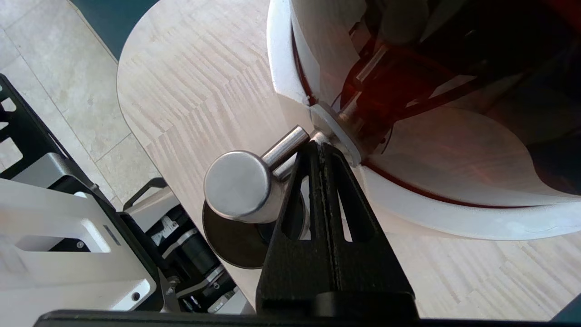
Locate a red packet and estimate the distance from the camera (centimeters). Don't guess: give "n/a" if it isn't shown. n/a
